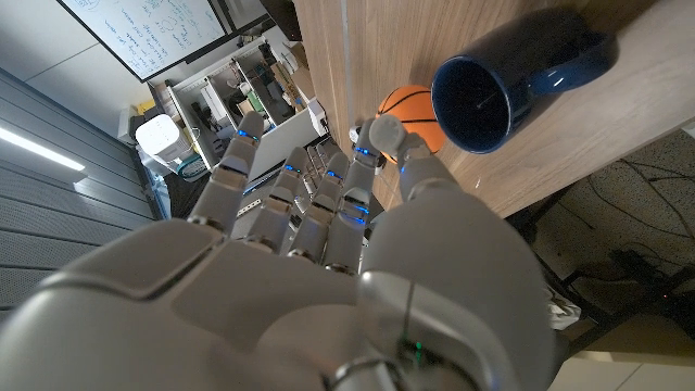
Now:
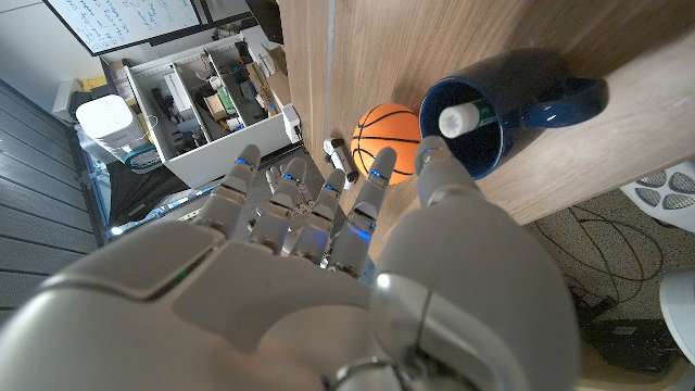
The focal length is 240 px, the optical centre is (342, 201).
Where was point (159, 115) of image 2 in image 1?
[200, 127]
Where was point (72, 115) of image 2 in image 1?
[132, 137]
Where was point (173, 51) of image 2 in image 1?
[205, 65]
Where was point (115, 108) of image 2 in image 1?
[164, 125]
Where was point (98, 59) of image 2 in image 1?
[146, 84]
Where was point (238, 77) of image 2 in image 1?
[264, 79]
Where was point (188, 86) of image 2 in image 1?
[221, 95]
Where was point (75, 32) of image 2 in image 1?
[126, 63]
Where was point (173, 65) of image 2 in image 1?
[207, 78]
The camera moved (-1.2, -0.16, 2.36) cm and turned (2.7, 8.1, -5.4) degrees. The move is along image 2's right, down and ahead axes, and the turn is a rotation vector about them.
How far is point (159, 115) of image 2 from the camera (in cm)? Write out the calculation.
Same point in image 1: (200, 127)
Lens distortion: small, but non-square pixels can throw off triangulation
Depth ≈ 196.4 cm
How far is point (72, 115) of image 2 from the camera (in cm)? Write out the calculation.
Same point in image 1: (132, 137)
Lens distortion: small, but non-square pixels can throw off triangulation
Depth ≈ 179.0 cm
